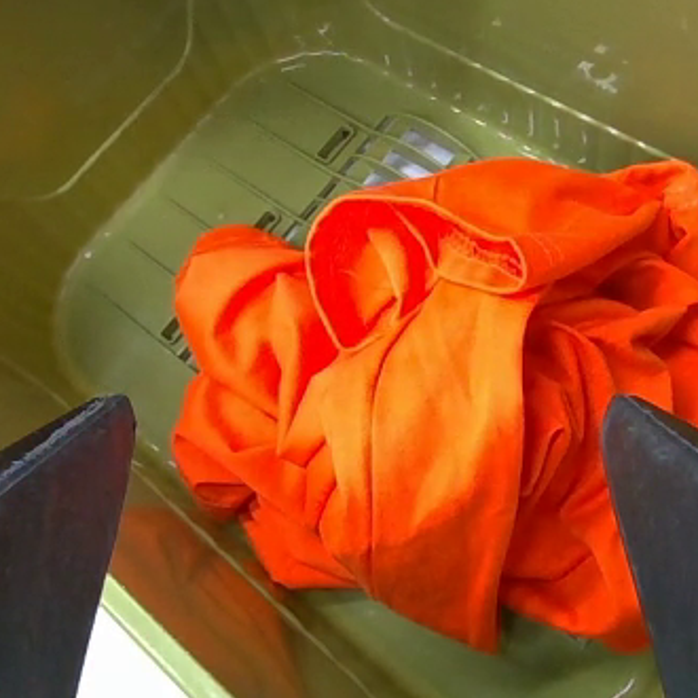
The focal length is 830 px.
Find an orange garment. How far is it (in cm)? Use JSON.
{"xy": [411, 375], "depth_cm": 25.8}
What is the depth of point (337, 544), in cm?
26.6
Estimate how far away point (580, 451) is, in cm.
28.6
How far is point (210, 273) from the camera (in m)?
0.368
